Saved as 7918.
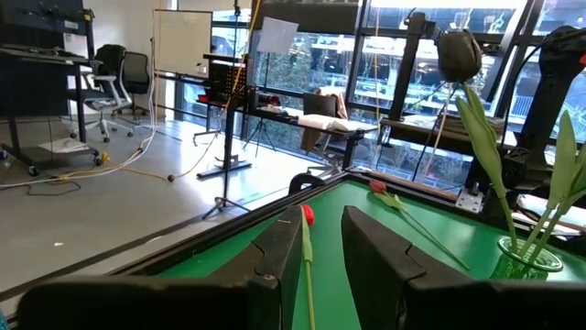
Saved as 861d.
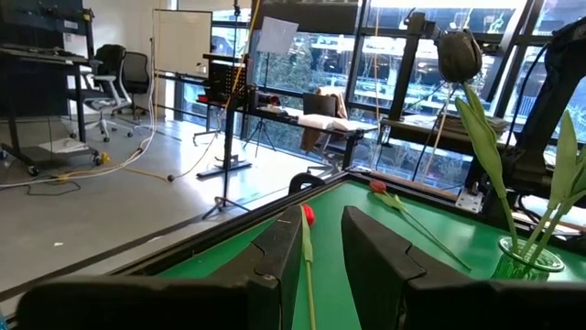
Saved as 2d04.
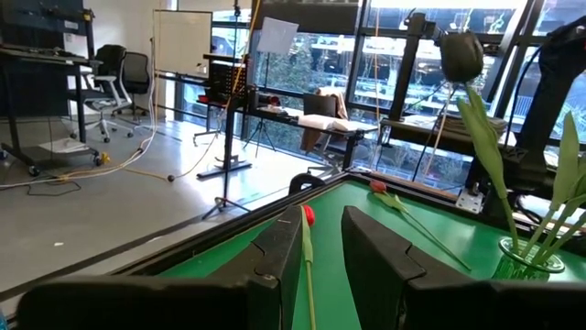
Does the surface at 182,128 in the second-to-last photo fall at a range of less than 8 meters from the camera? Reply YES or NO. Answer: YES
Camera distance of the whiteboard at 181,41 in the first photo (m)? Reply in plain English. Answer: Looks like 4.07 meters.
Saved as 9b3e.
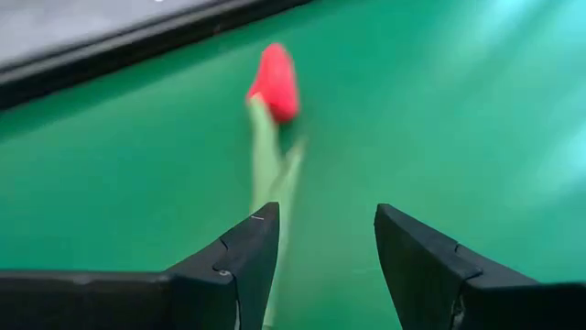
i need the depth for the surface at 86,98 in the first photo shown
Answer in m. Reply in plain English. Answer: The camera is 3.39 meters from the surface at 86,98 in the first photo shown.
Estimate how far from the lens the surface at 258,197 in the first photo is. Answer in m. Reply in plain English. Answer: The camera is 2.75 meters from the surface at 258,197 in the first photo.
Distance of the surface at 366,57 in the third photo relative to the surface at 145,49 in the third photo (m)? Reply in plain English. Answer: Close to 3.30 meters.
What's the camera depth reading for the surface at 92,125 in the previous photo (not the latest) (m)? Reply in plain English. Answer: It's roughly 3.77 meters from the lens.
